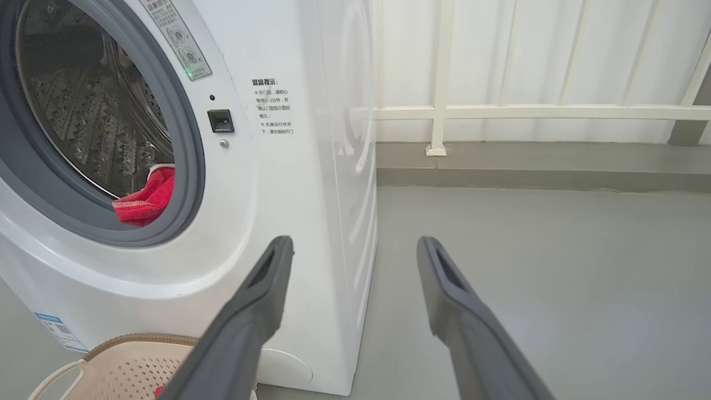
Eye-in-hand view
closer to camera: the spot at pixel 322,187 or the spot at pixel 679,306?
the spot at pixel 322,187

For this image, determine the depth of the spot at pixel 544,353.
around 544 mm

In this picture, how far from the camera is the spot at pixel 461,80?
around 1023 mm

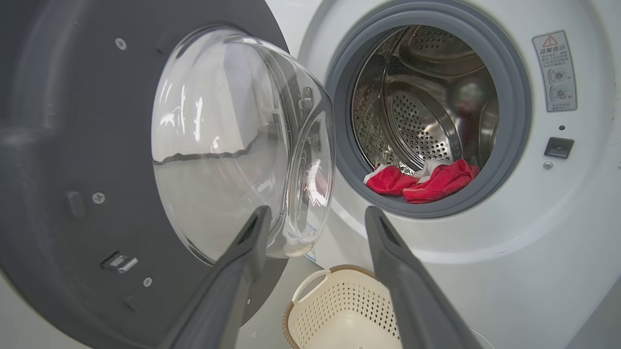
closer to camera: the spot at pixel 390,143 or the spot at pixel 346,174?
the spot at pixel 346,174

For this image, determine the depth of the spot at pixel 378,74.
around 648 mm

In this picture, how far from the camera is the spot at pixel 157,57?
around 176 mm

